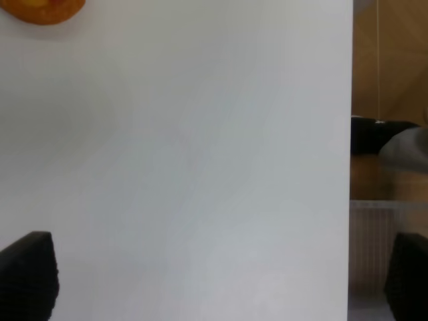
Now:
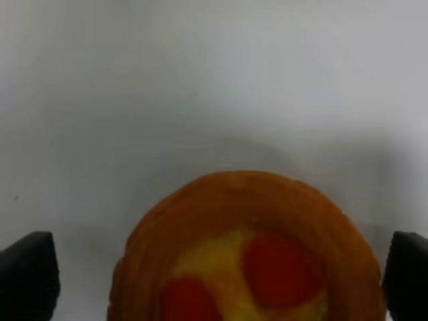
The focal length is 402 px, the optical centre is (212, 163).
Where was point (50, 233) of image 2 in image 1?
on the gripper
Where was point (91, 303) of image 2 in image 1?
out of view
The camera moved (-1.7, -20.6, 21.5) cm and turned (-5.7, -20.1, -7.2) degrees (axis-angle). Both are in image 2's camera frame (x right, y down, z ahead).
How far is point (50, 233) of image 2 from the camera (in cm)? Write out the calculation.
In image 1: it moves with the camera, so can't triangulate
Depth by eye ≈ 11.5 cm
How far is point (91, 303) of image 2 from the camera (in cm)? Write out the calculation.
In image 1: out of view, so can't triangulate
Depth by eye ≈ 12.9 cm
